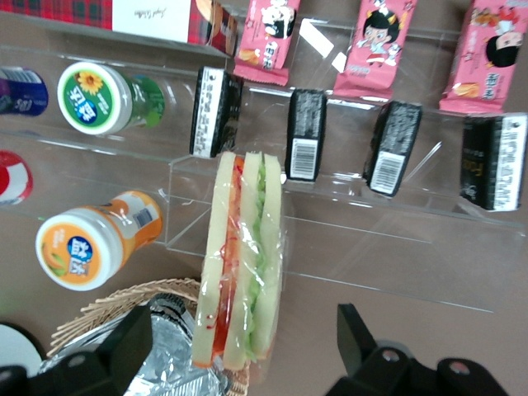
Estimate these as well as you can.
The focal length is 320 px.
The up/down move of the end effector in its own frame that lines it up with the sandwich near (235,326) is 0.03 meters down.
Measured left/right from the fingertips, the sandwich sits 0.01 meters left.
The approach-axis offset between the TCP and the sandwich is 0.03 meters.
